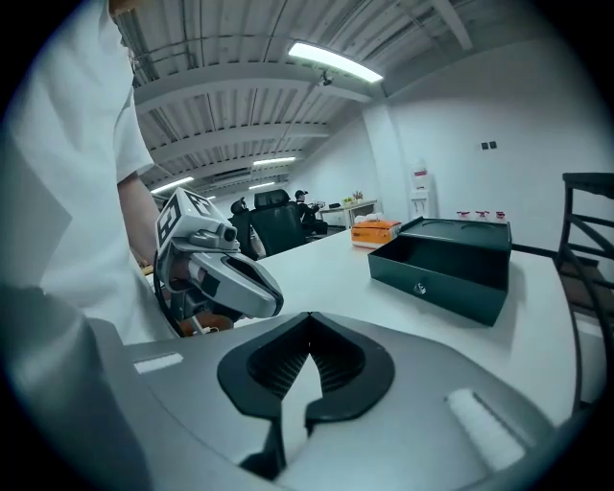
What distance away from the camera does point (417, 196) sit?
182.2cm

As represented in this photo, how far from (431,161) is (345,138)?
2.145 meters

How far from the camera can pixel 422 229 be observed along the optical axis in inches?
11.57

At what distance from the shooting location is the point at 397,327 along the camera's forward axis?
6.59 inches

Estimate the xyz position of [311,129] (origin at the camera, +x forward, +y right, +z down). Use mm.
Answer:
(3274, 87, -3030)

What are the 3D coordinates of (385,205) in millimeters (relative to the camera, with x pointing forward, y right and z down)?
(2666, 1551, -767)

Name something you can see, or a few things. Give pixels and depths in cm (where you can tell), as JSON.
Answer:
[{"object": "tissue pack", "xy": [376, 231], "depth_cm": 40.7}, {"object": "box", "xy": [447, 268]}]

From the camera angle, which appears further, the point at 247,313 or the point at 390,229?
the point at 390,229

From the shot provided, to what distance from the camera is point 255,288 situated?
0.127 metres

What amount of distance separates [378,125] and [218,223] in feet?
10.894

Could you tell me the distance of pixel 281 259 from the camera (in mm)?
557

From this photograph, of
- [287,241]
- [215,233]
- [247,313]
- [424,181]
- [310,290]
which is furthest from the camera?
[424,181]

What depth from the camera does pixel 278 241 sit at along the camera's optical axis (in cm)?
136.0

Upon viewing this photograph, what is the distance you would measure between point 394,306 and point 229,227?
278 millimetres

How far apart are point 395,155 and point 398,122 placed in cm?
62.7

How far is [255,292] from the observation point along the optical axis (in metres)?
0.121

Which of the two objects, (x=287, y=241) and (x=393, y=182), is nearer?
(x=287, y=241)

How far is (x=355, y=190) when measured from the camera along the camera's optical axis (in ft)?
10.884
